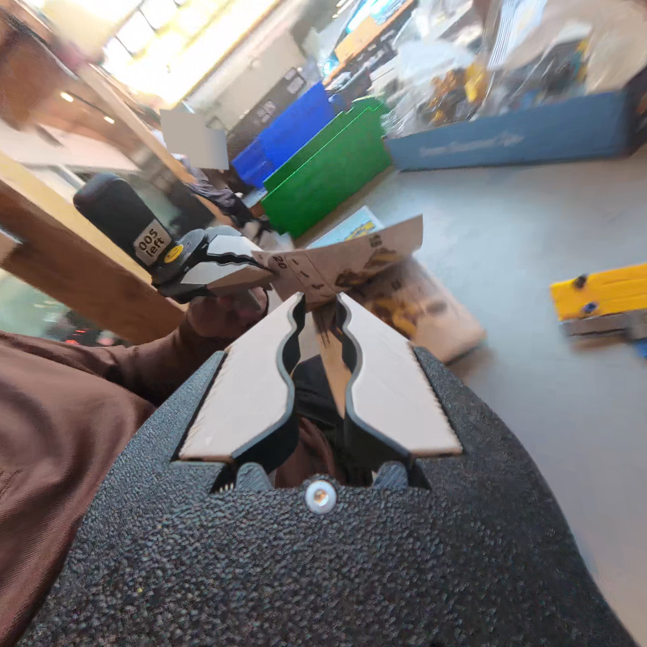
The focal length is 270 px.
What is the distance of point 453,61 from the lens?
338 mm

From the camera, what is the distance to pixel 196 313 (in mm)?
309

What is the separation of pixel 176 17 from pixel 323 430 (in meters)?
6.740

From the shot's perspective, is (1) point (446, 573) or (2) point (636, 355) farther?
(2) point (636, 355)

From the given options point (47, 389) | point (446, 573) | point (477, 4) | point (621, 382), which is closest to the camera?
point (446, 573)

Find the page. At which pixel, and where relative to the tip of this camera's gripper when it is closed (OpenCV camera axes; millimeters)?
(336, 266), offset (10, -28, 48)

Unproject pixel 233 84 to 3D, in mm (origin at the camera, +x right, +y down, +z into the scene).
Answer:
(-1596, -4243, 4824)

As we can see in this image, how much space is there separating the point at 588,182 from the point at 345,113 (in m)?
0.566

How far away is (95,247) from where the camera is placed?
69.4cm

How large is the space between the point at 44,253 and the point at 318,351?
724mm

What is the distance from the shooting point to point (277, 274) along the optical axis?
21.5 centimetres

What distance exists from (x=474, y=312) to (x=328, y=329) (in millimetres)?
118

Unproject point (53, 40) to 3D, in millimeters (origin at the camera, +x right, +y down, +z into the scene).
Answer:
(-3398, -3554, 3410)

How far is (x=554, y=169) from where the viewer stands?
259mm

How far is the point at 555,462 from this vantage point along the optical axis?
0.446ft

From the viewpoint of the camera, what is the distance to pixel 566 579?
0.147ft

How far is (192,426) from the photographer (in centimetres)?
6.9

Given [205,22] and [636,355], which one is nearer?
[636,355]
